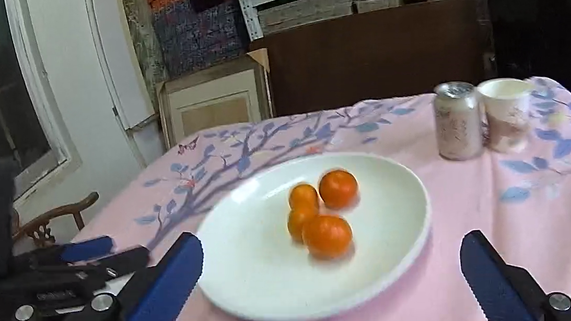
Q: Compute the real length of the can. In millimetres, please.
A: 103 mm
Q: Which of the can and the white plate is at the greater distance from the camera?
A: the can
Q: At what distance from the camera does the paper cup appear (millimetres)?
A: 348 mm
